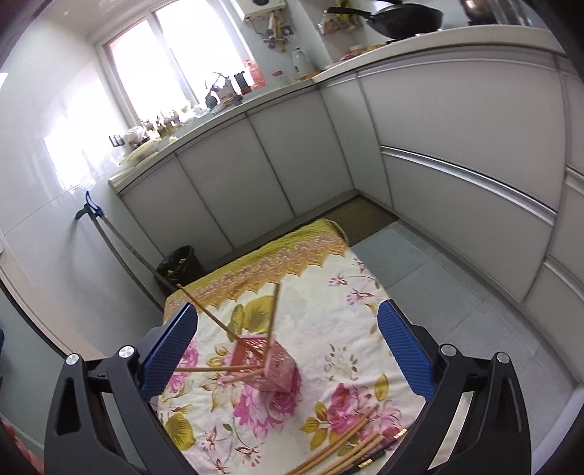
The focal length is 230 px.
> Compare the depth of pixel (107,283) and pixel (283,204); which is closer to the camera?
Looks like pixel (107,283).
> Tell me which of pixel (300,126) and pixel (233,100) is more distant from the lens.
It would be pixel (233,100).
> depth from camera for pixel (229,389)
Pixel (229,389) sits about 37.7 centimeters away.
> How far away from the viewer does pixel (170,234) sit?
The camera is 114.4 centimeters from pixel (170,234).
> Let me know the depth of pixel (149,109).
130.9 centimeters from the camera.
